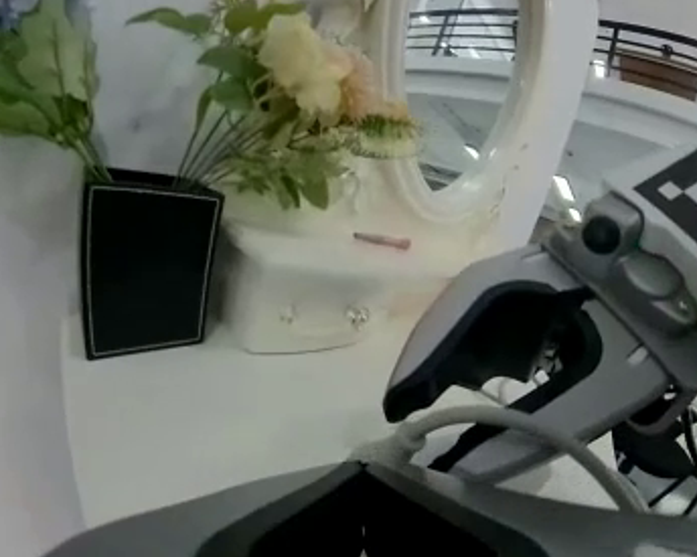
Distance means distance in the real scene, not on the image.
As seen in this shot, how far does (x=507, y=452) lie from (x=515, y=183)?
2.899 ft

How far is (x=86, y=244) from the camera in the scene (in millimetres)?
152

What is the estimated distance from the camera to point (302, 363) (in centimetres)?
26.2

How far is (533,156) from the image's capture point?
839 millimetres

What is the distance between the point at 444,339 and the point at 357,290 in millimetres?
155

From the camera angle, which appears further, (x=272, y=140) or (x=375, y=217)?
(x=375, y=217)

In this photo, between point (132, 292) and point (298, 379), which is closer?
point (132, 292)

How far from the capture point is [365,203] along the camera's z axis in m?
0.428

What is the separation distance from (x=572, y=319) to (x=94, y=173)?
29.0 cm

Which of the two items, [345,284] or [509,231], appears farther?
[509,231]

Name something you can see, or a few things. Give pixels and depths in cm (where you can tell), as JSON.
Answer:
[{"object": "oval white mirror", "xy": [469, 43]}, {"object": "small white drawer box", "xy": [302, 296], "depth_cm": 24.6}]

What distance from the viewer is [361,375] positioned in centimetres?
27.1

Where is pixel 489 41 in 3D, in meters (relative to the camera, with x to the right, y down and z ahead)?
(1.331, -2.372, 2.479)

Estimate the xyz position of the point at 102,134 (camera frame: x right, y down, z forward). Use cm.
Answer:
(-21.9, -13.4, 22.4)

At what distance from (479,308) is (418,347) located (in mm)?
35

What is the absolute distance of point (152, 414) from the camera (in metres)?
0.160

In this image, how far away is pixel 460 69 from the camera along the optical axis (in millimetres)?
2564

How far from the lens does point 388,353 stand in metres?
0.323
